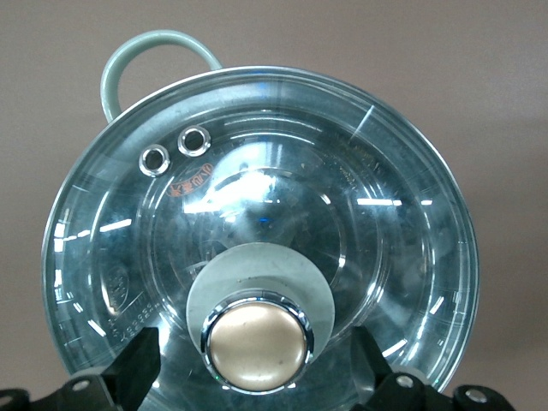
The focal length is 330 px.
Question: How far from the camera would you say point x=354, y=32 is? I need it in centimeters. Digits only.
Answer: 29.7

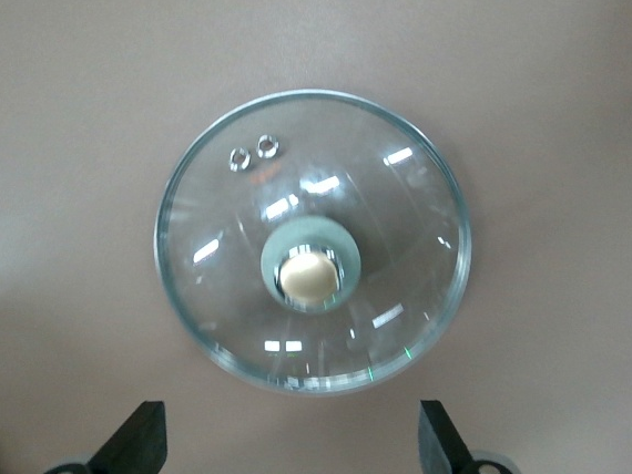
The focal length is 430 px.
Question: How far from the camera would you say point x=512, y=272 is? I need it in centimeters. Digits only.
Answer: 33.8

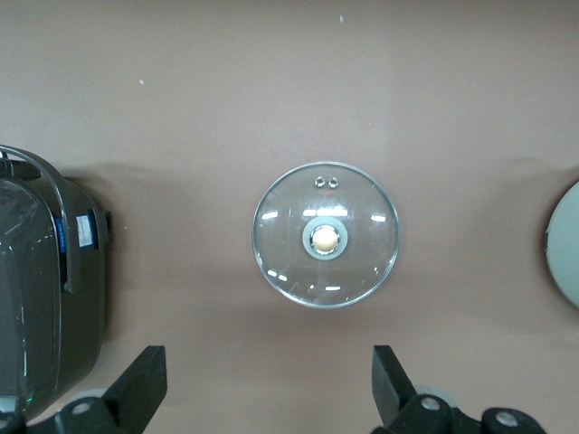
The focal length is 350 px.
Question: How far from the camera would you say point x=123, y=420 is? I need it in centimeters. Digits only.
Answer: 11.5

